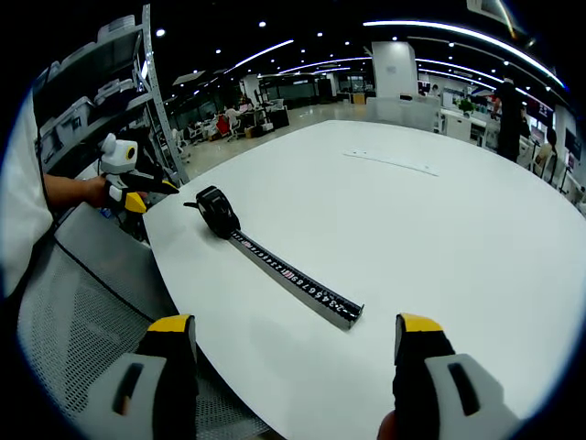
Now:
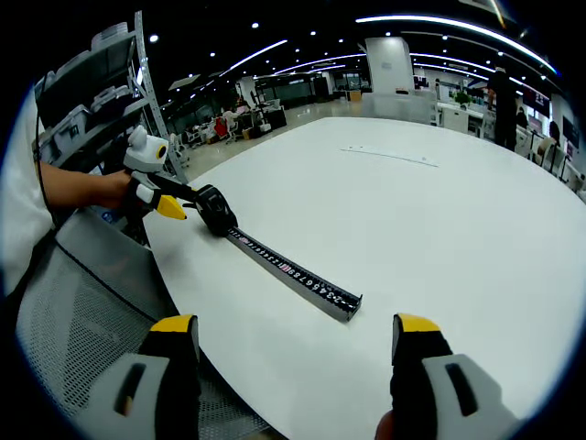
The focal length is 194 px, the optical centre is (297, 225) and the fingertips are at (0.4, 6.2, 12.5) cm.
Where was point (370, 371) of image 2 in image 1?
[369, 377]
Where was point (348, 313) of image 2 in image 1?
[349, 322]
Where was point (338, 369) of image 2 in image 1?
[338, 375]
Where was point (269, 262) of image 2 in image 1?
[272, 268]
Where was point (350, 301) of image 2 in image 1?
[352, 310]
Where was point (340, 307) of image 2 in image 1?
[342, 315]
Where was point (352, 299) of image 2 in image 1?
[354, 308]
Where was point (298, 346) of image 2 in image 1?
[299, 351]
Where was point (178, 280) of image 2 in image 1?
[178, 280]
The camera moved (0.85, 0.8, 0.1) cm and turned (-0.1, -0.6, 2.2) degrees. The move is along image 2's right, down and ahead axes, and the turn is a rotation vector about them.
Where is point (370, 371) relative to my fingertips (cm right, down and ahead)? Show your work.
Match in image 1: (369, 377)
Lens distortion: too large to triangulate
Depth ≈ 13.2 cm
Right of the camera ≈ 6.8 cm
Down from the camera ≈ 13.5 cm
From the fingertips = (right, down, depth) - fingertips = (6.8, 13.5, 13.2) - (0.4, 6.2, 12.5) = (6.4, 7.3, 0.7) cm
Between the fingers? no
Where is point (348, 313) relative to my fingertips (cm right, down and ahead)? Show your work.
Match in image 1: (349, 322)
Lens distortion: too large to triangulate
Depth ≈ 17.5 cm
Right of the camera ≈ 5.1 cm
Down from the camera ≈ 8.8 cm
From the fingertips = (right, down, depth) - fingertips = (5.1, 8.8, 17.5) - (0.4, 6.2, 12.5) = (4.7, 2.6, 5.0) cm
Between the fingers? no
